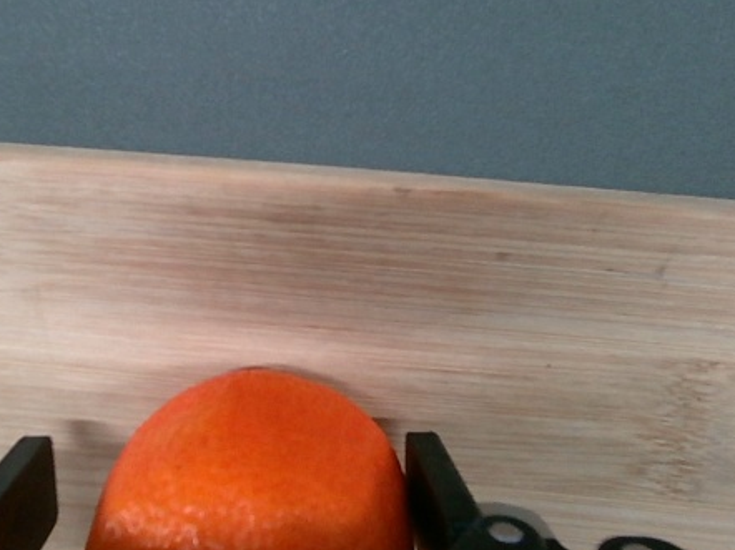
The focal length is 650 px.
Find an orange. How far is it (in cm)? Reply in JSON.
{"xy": [255, 512], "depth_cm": 11.5}
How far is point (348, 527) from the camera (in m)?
0.117
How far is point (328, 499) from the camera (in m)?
0.119
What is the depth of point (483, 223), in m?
0.145
